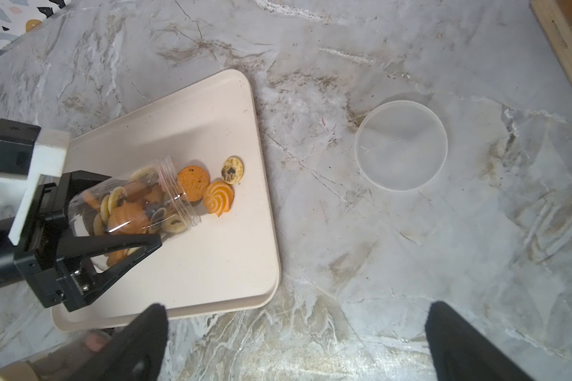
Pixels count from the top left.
Give a pixel on any cookies, and its distance along the optical axis in mm.
=> (218,197), 320 millimetres
Is a jar visible? Write 1 for yes and 0 for no.
=> 1
Locate the table and estimate the distance from the camera (mm).
=> (377,28), 298 millimetres
